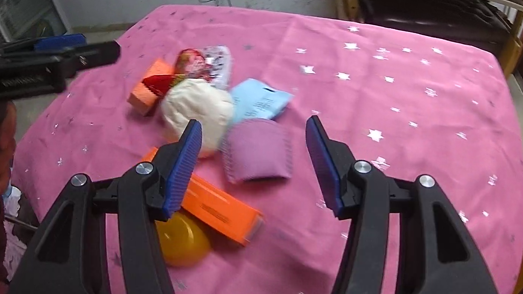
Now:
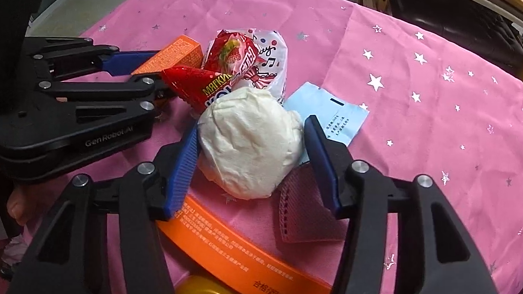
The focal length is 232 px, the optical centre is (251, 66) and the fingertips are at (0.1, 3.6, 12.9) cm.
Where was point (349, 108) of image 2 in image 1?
[277, 93]
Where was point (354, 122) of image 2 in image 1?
[279, 102]
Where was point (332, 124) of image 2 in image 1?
[260, 104]
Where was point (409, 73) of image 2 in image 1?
[338, 58]
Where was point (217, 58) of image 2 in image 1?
[177, 66]
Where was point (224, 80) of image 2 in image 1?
[181, 78]
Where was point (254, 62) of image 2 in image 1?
[205, 67]
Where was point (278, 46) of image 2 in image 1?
[224, 54]
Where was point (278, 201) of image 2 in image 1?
[222, 151]
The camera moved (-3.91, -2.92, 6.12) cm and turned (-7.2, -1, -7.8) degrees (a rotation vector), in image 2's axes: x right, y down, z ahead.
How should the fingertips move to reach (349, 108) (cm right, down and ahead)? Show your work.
In image 1: (277, 93)
Lens distortion: too large to triangulate
Depth ~ 14.2 cm
Right of the camera ~ 6.5 cm
Down from the camera ~ 2.8 cm
From the fingertips = (right, down, depth) - fingertips = (6.5, 2.8, 14.2) - (0.1, 3.6, 12.9) = (6.4, -0.8, 1.3) cm
Would the fingertips close on that exact spot? no
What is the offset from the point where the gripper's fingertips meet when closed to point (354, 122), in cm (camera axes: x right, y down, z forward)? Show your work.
In image 1: (279, 102)
Lens distortion: too large to triangulate
Depth ~ 13.3 cm
Right of the camera ~ 6.5 cm
Down from the camera ~ 3.5 cm
From the fingertips = (right, down, depth) - fingertips = (6.5, 3.5, 13.3) - (0.1, 3.6, 12.9) = (6.4, -0.1, 0.4) cm
Would the fingertips close on that exact spot? no
